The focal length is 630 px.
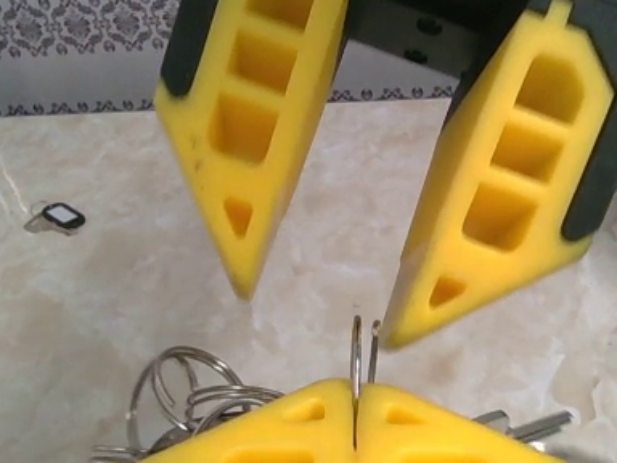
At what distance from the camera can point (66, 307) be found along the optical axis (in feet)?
1.59

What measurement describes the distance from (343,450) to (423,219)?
6.1 centimetres

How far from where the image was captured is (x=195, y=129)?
106 millimetres

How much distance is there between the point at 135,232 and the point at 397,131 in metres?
0.26

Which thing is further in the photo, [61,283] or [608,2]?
[61,283]

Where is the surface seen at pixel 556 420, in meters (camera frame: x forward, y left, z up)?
(0.360, -0.142, -0.108)

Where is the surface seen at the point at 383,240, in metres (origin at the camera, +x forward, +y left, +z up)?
(0.495, -0.059, -0.006)

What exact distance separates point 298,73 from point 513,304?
1.187 feet

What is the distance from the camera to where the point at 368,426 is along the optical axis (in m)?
0.08

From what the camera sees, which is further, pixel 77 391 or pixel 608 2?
pixel 77 391

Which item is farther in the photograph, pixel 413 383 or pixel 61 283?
pixel 61 283

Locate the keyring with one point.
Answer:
[357,354]

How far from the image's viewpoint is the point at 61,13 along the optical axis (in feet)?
2.38

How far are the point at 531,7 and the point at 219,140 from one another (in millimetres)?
57

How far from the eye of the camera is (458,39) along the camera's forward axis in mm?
145

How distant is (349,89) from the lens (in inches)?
28.73

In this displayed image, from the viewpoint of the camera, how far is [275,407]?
8.3 cm

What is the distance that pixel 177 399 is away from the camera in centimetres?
41.0
